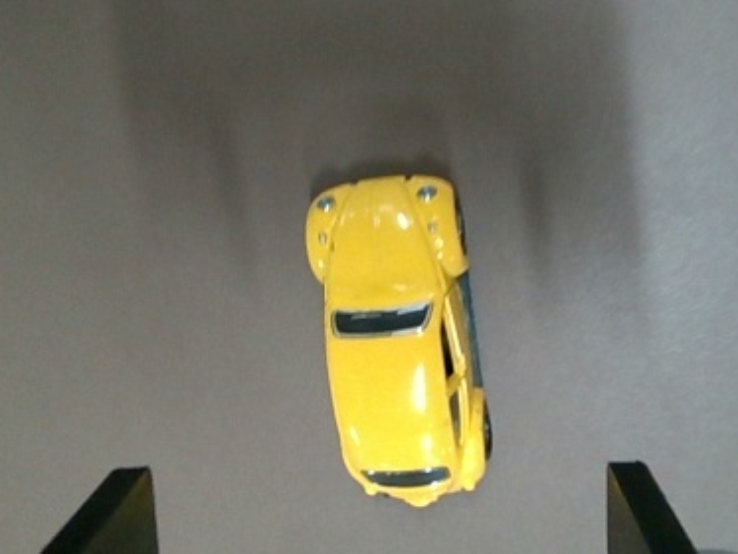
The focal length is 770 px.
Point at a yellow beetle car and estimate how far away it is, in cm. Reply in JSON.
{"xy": [386, 256], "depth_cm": 20.4}
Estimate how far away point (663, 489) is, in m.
0.247
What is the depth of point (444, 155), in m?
0.237
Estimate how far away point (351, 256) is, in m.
0.205
